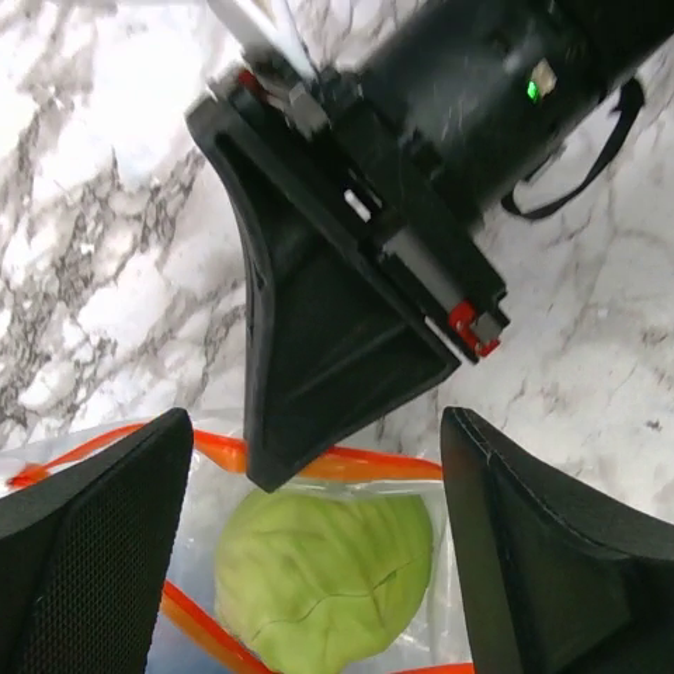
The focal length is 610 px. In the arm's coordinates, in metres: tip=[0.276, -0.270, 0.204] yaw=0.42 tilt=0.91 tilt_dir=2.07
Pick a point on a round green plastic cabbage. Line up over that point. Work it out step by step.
Round green plastic cabbage: at (320, 558)
Spot straight below the gripper: (336, 406)
Offset right in the image ≈ -0.009 m
Offset up in the image ≈ -0.059 m
Image right, in the arm's axes = (cos(yaw), sin(yaw)) = (cos(0.42), sin(0.42)) = (0.913, 0.408)
Image up, in the arm's axes = (-sin(yaw), cos(yaw)) = (-0.408, 0.913)
Move = offset right · image right + offset up · image up = -0.009 · (0.913, 0.408) + (-0.059) · (-0.408, 0.913) = (0.016, -0.058) m
Target = tip + move = (0.276, -0.270) + (0.016, -0.058) = (0.292, -0.328) m
Length of the move = √(0.016² + (-0.058)²) = 0.060 m
Lined up already (within 0.02 m)? 0.060 ≥ 0.02, so no
